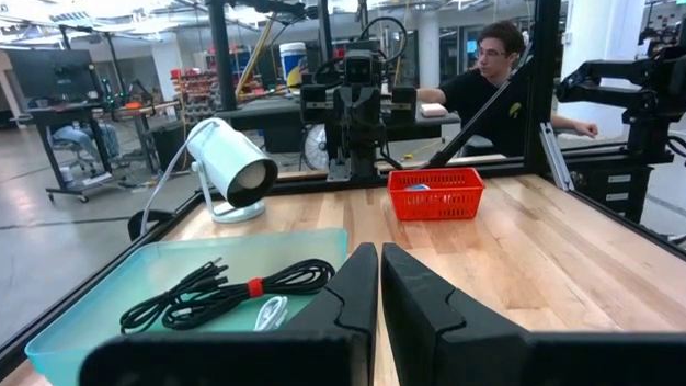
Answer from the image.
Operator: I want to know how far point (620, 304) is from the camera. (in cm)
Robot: Around 39.4 cm.
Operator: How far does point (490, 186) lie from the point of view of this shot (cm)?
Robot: Approximately 78.1 cm.
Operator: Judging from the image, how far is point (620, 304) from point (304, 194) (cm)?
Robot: They're about 60.7 cm apart.
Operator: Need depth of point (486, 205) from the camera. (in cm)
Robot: 68.7 cm or so.
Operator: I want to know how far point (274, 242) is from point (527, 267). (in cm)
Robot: ~36.0 cm
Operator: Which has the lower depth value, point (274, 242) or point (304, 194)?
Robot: point (274, 242)
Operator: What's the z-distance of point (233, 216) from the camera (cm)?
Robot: Close to 71.1 cm.
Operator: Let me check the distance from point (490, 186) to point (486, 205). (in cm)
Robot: Around 11.1 cm, point to point.
